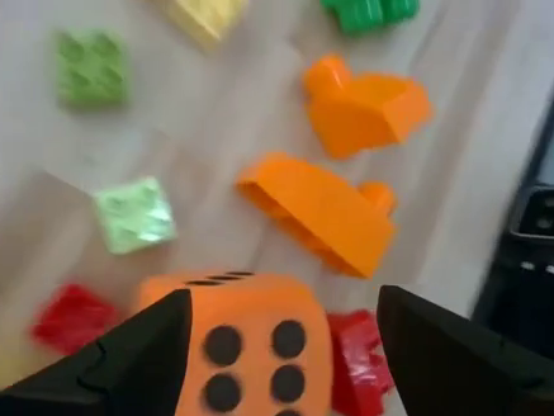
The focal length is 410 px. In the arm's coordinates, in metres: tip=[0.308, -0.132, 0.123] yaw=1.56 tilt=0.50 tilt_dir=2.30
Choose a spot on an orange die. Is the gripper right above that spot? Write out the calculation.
Orange die: at (246, 362)
Spot straight below the gripper: (180, 262)
Error right in the picture: about 0.009 m
Error up in the picture: about -0.034 m
Picture right, in the arm's axes = (cos(yaw), sin(yaw)) = (cos(1.56), sin(1.56)) = (0.011, 1.000)
Picture up, in the arm's axes = (-sin(yaw), cos(yaw)) = (-1.000, 0.011)
Move = error right * picture right + error up * picture up = 0.009 * (0.011, 1.000) + (-0.034) * (-1.000, 0.011) = (0.034, 0.009) m
New position = tip + move = (0.308, -0.132) + (0.034, 0.009) = (0.342, -0.123) m
Distance to move = sqrt(0.034^2 + 0.009^2) = 0.035 m
Lined up (within 0.02 m)? 0.035 >= 0.02, so no
